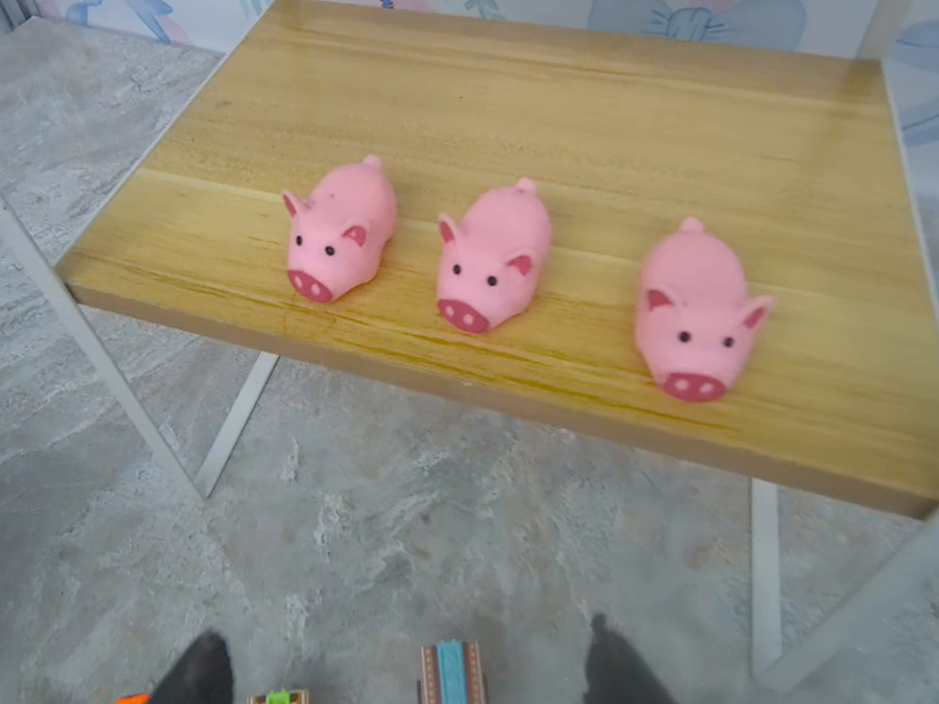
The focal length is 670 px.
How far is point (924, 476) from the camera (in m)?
0.17
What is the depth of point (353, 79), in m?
0.31
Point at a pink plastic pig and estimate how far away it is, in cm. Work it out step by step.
Pixel: (700, 317)
Edges: (647, 363), (742, 268)
Span in pixels = sqrt((742 - 647)^2 + (363 - 268)^2) = 134 px
Actual span: about 3.7 cm
Depth = focal length * actual span / span in pixels = 670 * 3.7 / 134 = 18.5 cm
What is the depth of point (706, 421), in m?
0.19
